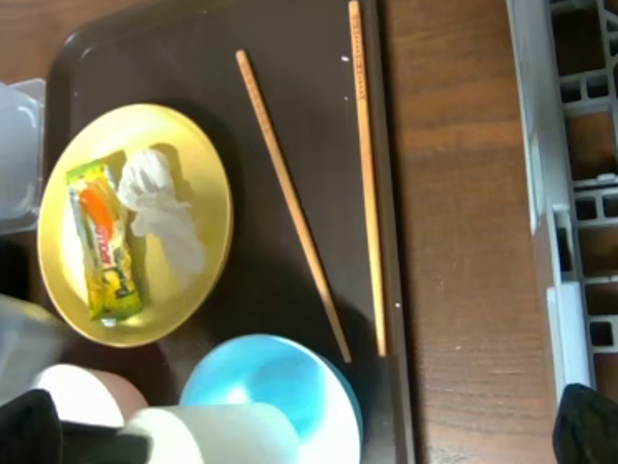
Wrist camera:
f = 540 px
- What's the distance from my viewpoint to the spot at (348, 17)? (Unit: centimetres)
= 37.3
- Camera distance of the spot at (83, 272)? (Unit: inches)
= 16.7
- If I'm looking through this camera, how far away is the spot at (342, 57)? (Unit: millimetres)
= 372
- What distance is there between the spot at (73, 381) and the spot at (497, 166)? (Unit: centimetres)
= 32.3
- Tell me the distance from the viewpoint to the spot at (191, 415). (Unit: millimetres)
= 270
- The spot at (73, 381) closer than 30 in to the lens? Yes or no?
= yes
